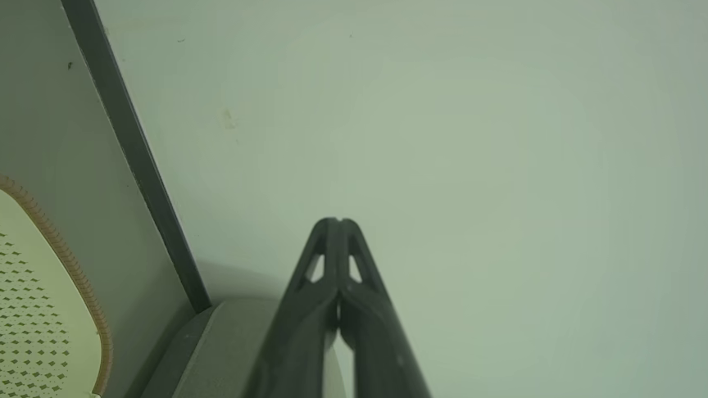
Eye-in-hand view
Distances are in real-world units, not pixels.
I'd like to know the distance between the spot at pixel (203,180) and the spot at pixel (269,7).
Approx. 24.0 centimeters.

please estimate depth for the spot at pixel (635,260)
Approx. 49.1 centimeters.

distance the spot at pixel (601,112) and the spot at pixel (290,1)
Approx. 34.8 centimeters.

Quick one: depth of the spot at pixel (601,112)?
Approx. 42.6 centimeters.

